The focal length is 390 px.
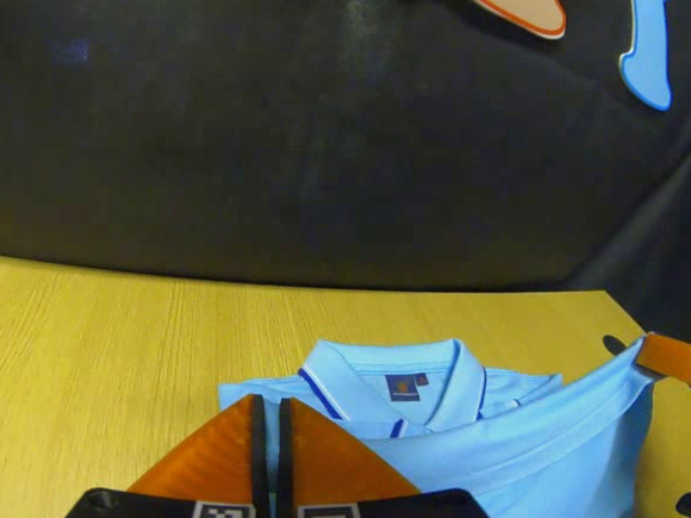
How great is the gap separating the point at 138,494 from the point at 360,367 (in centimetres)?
22.4

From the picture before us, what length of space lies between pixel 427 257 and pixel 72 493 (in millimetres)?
358

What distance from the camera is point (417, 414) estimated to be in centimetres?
25.4

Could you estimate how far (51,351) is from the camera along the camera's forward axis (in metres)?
0.20

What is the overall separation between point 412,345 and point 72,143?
12.53 inches

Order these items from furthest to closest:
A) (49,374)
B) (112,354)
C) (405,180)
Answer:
(405,180) → (112,354) → (49,374)

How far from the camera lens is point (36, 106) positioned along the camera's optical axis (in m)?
0.17

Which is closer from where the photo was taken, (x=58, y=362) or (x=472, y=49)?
(x=58, y=362)

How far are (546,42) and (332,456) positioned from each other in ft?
1.19

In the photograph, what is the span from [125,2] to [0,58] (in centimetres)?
9.9

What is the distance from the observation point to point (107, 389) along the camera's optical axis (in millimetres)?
194

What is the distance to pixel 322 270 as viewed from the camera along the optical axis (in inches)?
13.51

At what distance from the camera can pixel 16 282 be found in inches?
9.06

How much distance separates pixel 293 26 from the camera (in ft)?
0.64

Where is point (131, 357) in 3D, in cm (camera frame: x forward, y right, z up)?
(22.3, -14.3, -8.0)

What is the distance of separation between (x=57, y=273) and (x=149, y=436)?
7.41 inches

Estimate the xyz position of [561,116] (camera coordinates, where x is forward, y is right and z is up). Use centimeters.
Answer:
(30.0, 21.5, 14.8)

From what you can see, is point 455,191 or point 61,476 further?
point 455,191

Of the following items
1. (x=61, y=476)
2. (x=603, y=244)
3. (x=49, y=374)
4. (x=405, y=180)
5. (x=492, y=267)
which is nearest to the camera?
(x=61, y=476)

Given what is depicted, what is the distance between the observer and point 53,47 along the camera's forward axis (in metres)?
0.15

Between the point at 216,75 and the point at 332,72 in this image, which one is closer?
the point at 216,75

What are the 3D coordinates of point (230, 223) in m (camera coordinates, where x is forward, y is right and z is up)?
(0.282, -0.088, 0.031)

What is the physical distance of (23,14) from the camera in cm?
12.3
